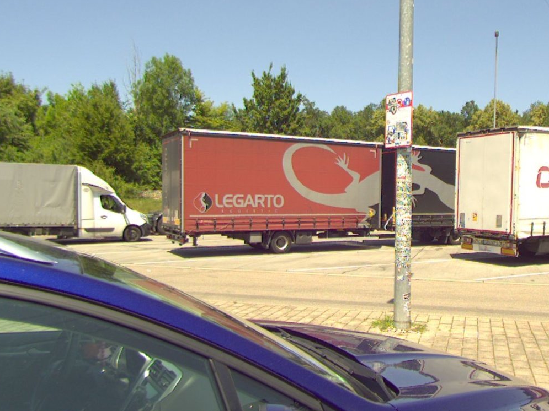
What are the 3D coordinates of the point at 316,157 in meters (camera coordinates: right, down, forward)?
(1.59, -1.68, 19.77)

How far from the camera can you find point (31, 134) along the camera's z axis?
1609 inches

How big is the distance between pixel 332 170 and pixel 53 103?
3383 centimetres

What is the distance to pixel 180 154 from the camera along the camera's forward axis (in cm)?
1775

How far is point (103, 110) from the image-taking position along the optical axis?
3836 cm

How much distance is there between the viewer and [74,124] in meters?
39.0

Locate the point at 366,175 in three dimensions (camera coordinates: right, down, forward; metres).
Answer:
(3.56, -1.12, 20.68)

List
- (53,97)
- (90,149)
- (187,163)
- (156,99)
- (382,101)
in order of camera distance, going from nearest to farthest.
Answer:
(382,101)
(187,163)
(90,149)
(156,99)
(53,97)

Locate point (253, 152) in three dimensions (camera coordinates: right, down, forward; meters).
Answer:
(-0.66, -1.73, 18.70)

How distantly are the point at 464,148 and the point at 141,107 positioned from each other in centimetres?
3079

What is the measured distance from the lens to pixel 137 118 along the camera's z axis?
43.4 m

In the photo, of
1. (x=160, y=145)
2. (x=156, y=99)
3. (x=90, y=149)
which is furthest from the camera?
(x=156, y=99)

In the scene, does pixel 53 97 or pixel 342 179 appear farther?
pixel 53 97

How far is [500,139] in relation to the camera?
15.5 meters

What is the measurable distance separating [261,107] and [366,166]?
24.8 m

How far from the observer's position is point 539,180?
613 inches

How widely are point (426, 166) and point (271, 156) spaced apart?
6.96 meters

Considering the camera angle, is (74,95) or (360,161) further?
(74,95)

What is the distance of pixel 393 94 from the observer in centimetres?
642

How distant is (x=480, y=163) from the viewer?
16.2 m

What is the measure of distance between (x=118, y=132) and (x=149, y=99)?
550 cm

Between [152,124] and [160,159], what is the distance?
24.1m
